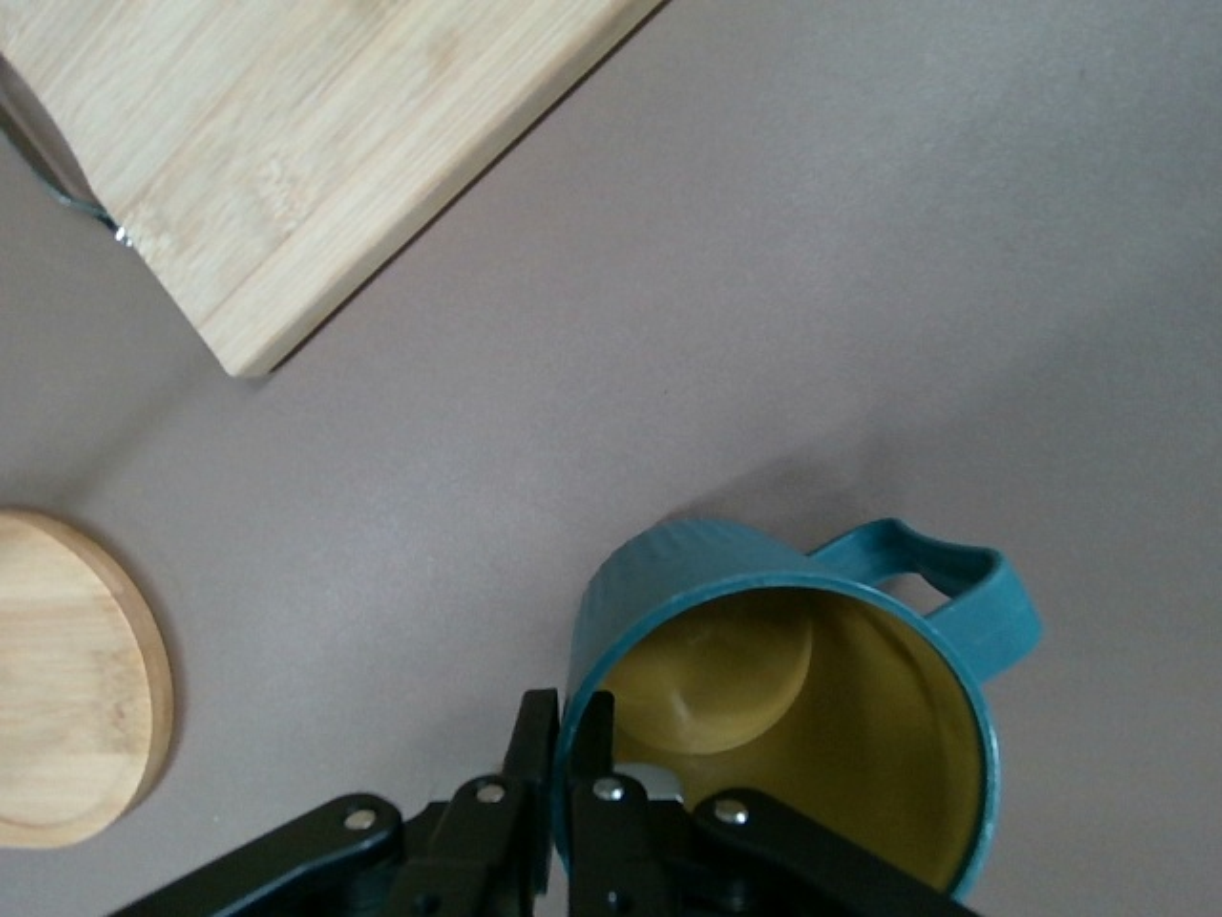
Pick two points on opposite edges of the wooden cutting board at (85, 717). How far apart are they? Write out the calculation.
Real span ≈ 11.7 cm
Edges: (85, 539), (85, 837)
Span in the image = 837 − 539 = 298 px
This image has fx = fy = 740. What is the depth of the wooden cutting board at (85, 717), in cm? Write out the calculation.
Distance = focal length × real span ÷ span in the image = 740 × 11.7 ÷ 298 = 29.1 cm
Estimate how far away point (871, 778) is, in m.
0.170
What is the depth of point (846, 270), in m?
0.210
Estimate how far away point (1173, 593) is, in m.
0.207
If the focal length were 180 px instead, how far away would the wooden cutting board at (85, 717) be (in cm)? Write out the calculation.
Distance = focal length × real span ÷ span in the image = 180 × 11.7 ÷ 298 = 7.1 cm
